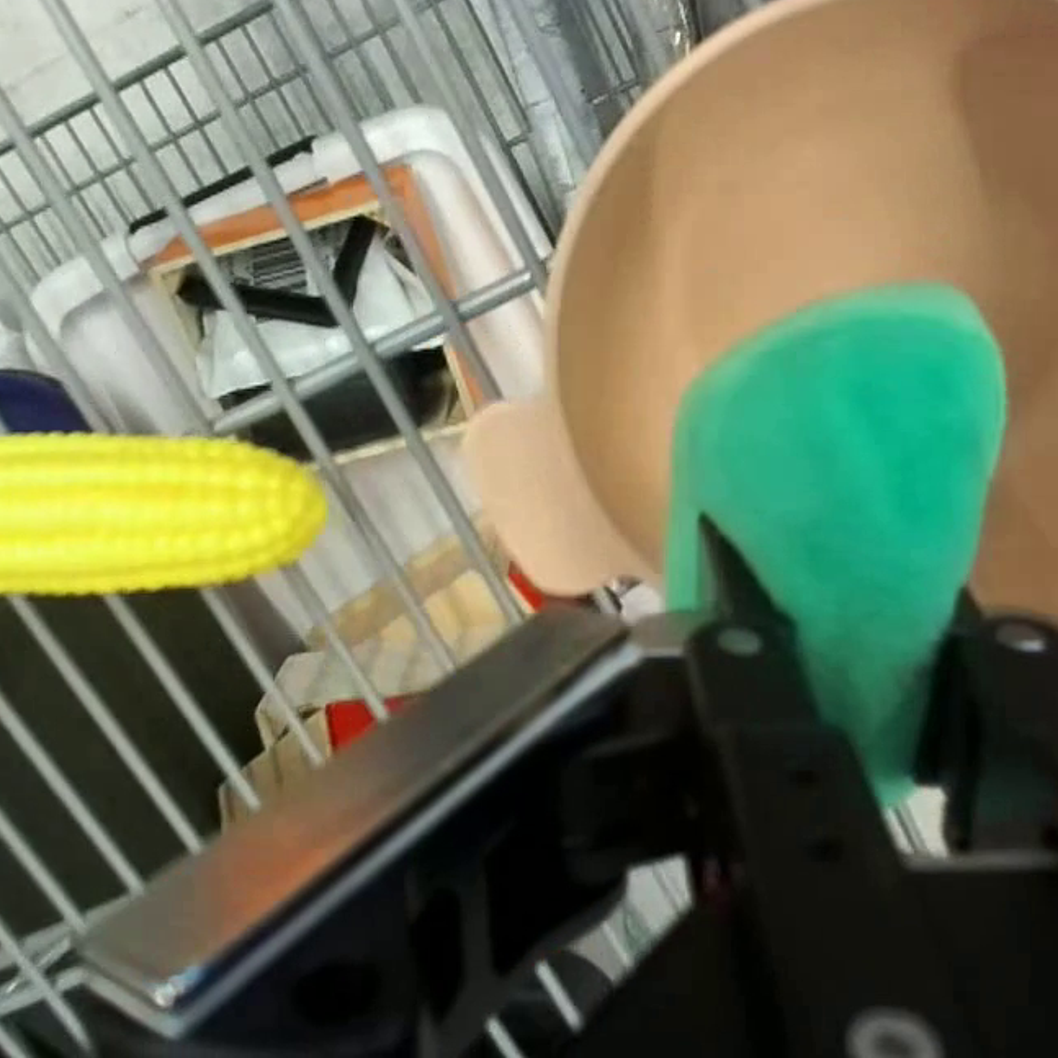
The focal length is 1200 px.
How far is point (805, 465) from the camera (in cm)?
15.5
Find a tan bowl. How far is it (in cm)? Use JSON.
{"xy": [944, 123], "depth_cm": 21.5}
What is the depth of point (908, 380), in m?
0.158
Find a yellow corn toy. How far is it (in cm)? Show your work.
Pixel: (35, 512)
Opposite edges: (95, 435), (95, 592)
Size in pixels = 592 - 435 = 157 px
Physical size ~ 3.2 cm
Depth = focal length * physical size / size in pixels = 1200 * 3.2 / 157 = 24.5 cm
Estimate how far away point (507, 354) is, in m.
0.693
